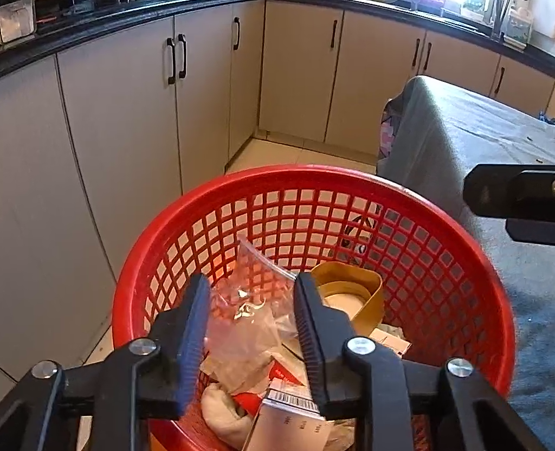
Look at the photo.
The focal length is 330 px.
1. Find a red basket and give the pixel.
(492, 296)
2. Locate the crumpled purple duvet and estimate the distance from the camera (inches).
The camera can't see the crumpled purple duvet from here.
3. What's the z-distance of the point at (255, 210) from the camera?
~9 in
